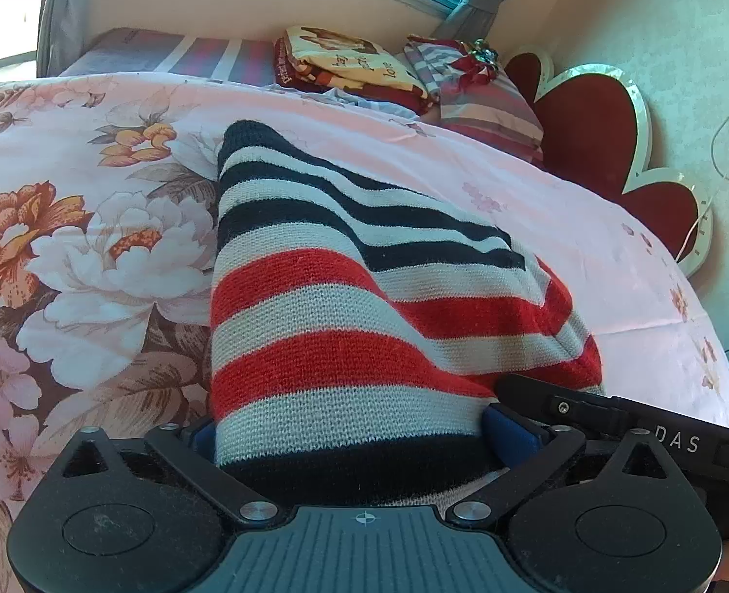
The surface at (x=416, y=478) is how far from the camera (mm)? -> 100
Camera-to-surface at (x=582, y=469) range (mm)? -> 77
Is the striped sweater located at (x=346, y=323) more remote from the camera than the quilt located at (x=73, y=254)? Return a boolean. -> False
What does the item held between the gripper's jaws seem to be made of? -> It seems to be made of a soft knitted fabric.
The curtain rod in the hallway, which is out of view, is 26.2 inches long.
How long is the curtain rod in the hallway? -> 26.2 inches
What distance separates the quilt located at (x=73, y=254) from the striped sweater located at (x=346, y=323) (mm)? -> 156
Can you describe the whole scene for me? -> A black gripper is holding a folded knit garment with black, white and red stripes above a pink sheet with a floral print. Behind it are some folded or bagged textiles, including a yellow and dark red bundle and a striped one. On the right is a dark red panel with a pale scalloped border against a light green wall.
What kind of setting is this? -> A bedroom, on a bed
